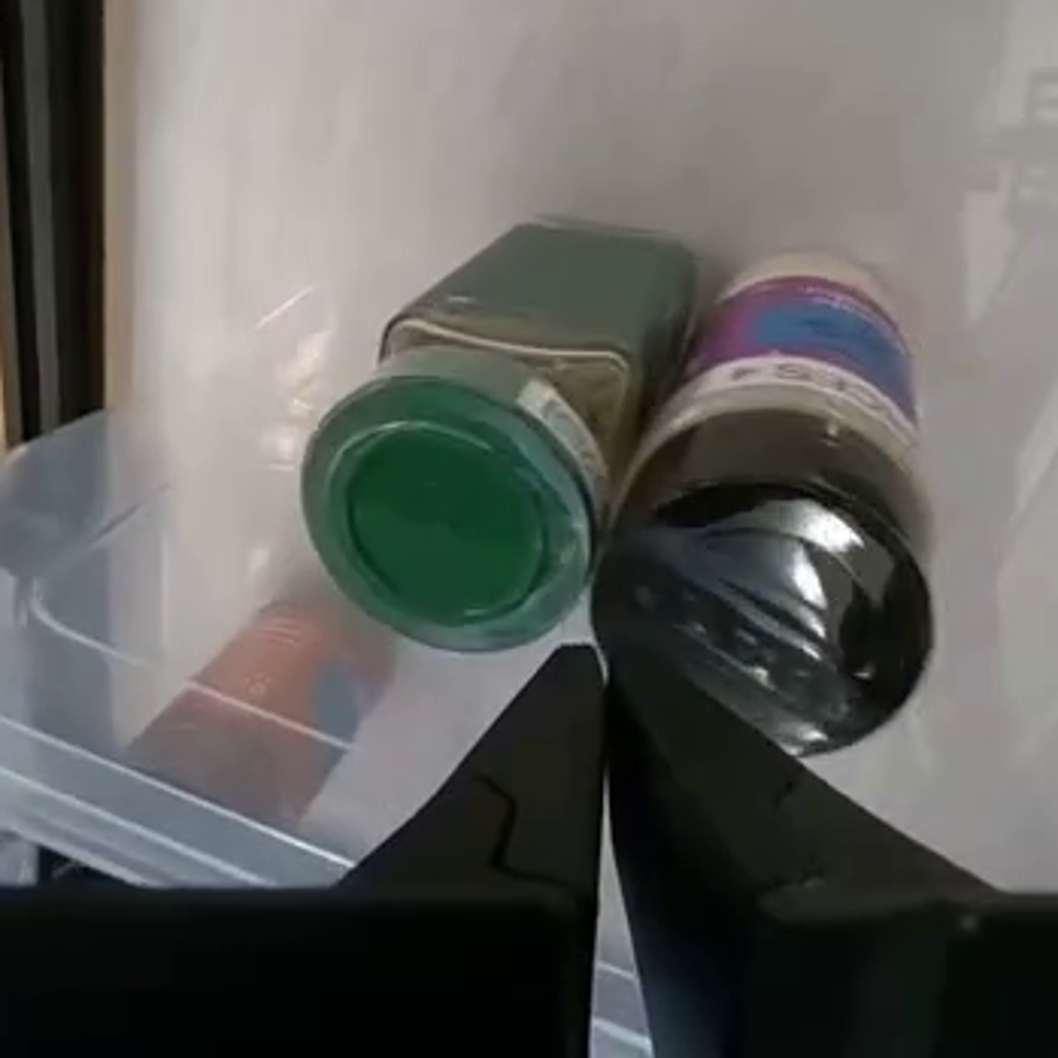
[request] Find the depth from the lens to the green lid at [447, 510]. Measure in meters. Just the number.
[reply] 0.137
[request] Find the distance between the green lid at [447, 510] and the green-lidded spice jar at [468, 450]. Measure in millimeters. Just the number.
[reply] 10
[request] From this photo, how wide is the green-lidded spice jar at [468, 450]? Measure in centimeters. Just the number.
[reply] 3.6
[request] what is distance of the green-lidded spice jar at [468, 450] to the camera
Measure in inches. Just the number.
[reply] 5.2
